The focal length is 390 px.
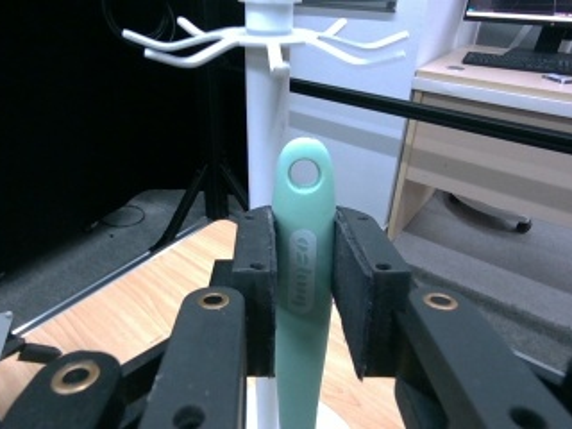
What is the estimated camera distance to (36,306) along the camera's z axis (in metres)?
1.356

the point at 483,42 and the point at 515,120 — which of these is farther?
the point at 483,42

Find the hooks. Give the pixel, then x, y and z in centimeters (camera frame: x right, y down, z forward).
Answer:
[267, 40], at (-0.7, -6.5, 14.5)

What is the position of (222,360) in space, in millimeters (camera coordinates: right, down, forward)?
(-9, 21, 55)

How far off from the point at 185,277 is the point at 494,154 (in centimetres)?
114.0

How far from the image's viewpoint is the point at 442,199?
79.64 inches

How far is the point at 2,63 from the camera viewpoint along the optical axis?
114.3 centimetres

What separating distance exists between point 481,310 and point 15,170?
66.50 inches

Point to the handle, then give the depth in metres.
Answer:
(302,269), 0.102 metres

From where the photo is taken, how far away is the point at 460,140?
136.0 cm

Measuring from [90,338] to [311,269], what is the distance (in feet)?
1.737

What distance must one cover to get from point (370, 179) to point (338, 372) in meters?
1.189

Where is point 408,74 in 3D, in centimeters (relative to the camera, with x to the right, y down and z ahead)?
(41.6, -47.8, 133.9)

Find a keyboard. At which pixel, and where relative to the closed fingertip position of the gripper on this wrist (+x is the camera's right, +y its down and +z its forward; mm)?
[535,63], offset (832, -514, 1219)

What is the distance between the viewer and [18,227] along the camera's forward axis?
1367mm

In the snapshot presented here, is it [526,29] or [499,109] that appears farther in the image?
[526,29]

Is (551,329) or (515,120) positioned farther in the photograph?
(551,329)

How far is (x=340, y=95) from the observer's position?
4.015 feet

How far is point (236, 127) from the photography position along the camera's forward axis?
1.858 meters

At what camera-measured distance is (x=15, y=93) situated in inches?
47.24
